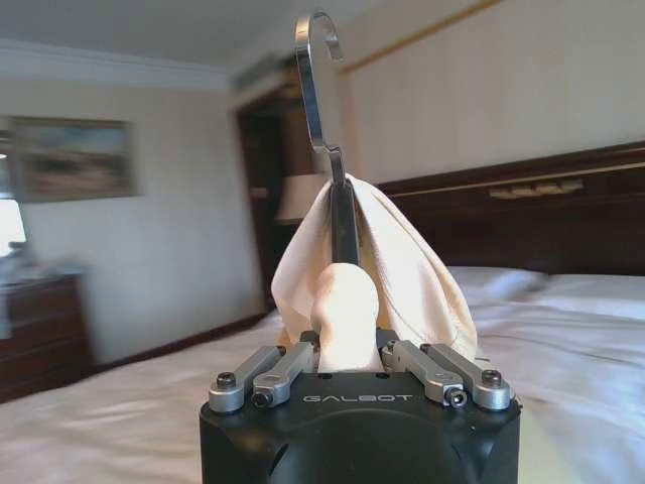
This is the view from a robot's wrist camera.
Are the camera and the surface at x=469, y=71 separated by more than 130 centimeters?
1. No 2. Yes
2
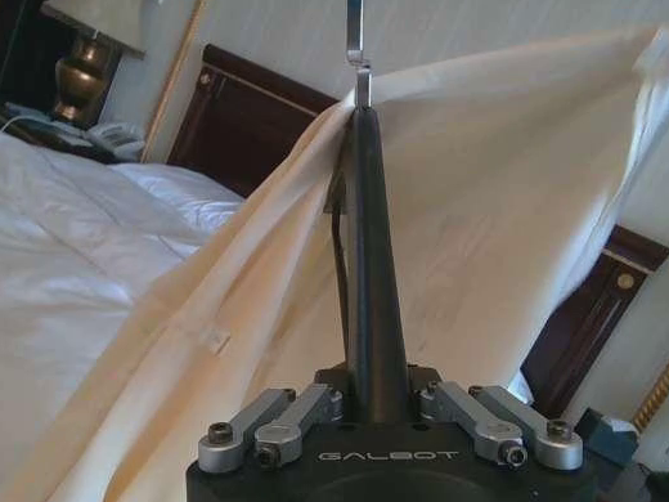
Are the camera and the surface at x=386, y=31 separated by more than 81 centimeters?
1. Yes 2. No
1
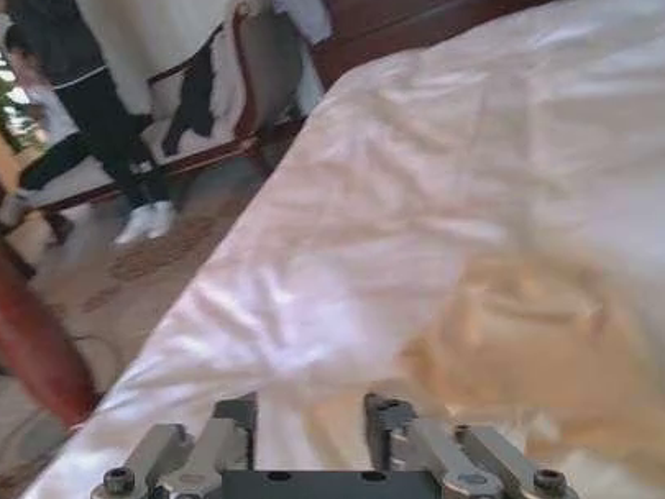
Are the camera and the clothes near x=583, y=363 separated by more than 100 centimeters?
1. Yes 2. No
2
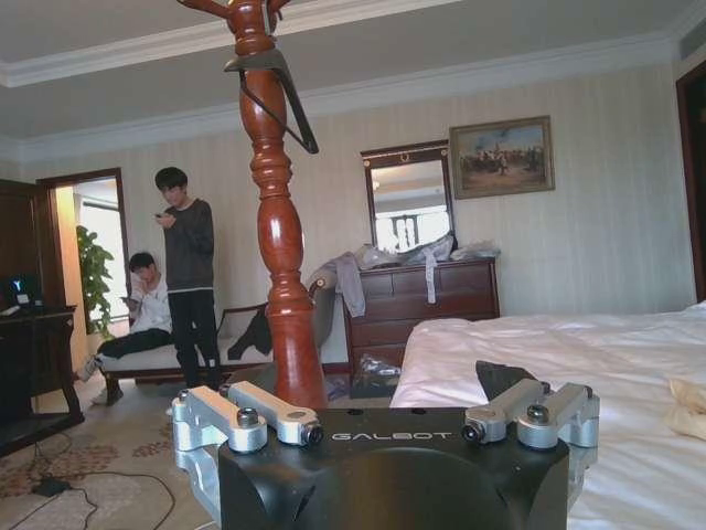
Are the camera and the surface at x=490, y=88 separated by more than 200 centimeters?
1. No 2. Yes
2
